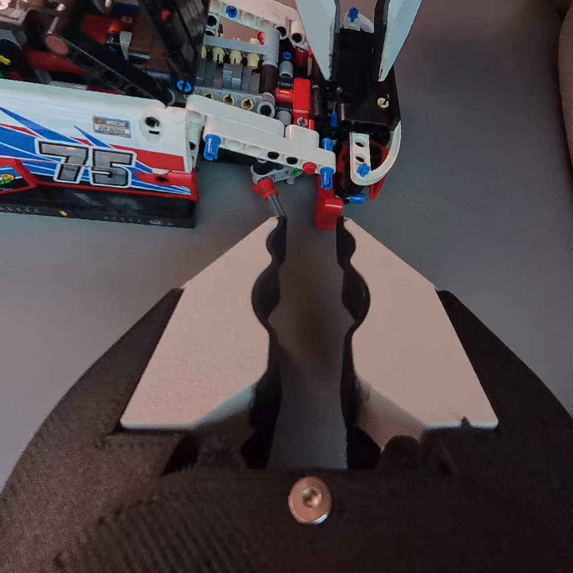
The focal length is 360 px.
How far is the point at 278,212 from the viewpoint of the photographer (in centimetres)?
16.3

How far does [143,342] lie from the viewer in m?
0.083

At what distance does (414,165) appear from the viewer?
0.191m

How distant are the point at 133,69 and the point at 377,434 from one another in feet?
0.442

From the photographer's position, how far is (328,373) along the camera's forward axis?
0.503 feet

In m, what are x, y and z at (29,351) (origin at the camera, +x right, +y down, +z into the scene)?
(-0.095, 0.023, 0.145)

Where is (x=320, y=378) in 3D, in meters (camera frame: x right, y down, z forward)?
(0.015, 0.038, 0.152)

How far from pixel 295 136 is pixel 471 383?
115 mm

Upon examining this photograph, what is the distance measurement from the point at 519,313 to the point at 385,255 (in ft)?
0.357

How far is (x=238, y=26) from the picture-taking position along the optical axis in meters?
0.174

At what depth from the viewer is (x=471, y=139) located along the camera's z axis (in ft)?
0.660

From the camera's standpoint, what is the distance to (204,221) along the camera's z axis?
6.62 inches

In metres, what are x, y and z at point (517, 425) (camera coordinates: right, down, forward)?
(0.041, 0.025, 0.063)

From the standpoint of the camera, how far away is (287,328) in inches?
6.19

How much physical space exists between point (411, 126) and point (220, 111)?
0.122 m

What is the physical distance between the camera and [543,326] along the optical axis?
16.9 centimetres
